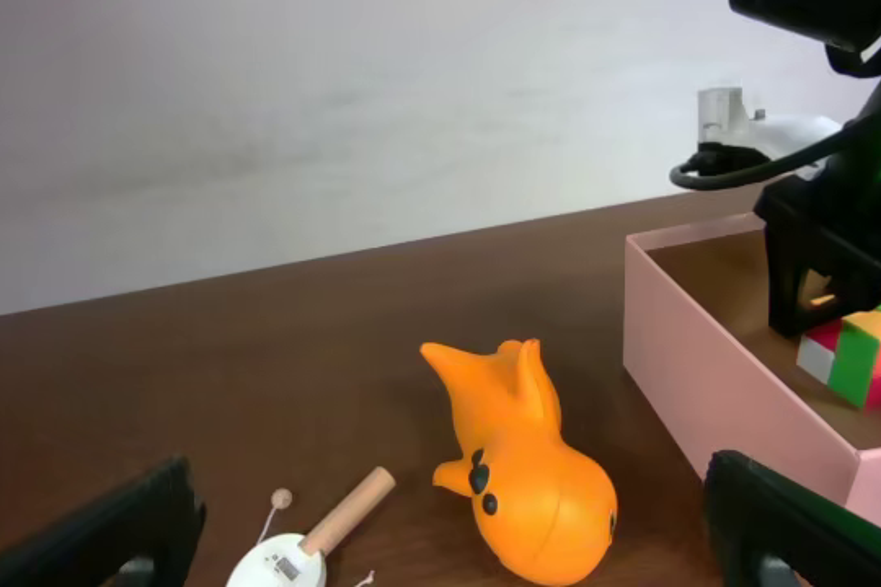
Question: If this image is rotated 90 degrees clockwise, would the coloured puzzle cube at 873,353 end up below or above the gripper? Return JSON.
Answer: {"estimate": "below"}

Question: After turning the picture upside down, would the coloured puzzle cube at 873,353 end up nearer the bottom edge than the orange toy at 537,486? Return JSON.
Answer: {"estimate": "yes"}

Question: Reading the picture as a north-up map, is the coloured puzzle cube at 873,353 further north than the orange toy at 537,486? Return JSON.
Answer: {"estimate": "yes"}

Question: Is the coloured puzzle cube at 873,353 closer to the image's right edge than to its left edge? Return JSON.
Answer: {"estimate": "yes"}

